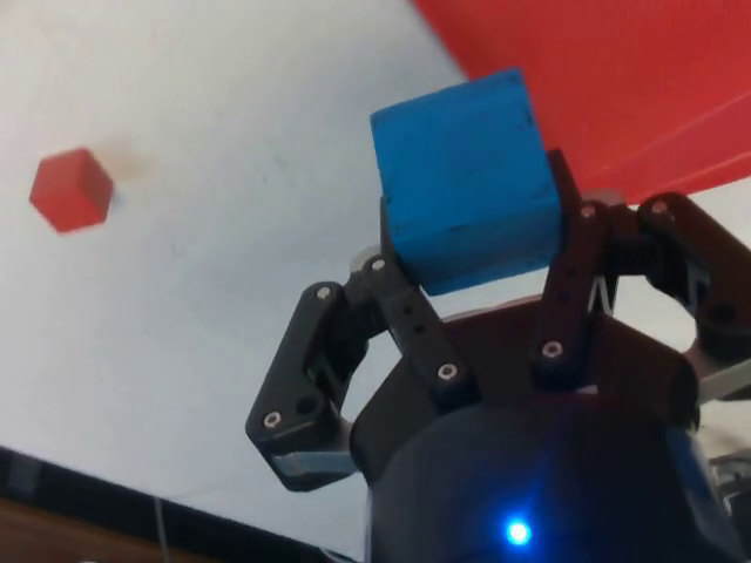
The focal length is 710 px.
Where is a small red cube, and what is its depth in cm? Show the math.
Pixel: (70, 189)
Edges: (30, 202), (110, 179)
Span in pixels = √((110 − 30)² + (202 − 179)²) = 83 px
Actual span ≈ 4.3 cm
Distance = focal length × actual span / span in pixels = 710 × 4.3 / 83 = 36.8 cm
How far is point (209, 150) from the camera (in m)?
0.39
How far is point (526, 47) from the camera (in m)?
0.35
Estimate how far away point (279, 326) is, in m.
0.52
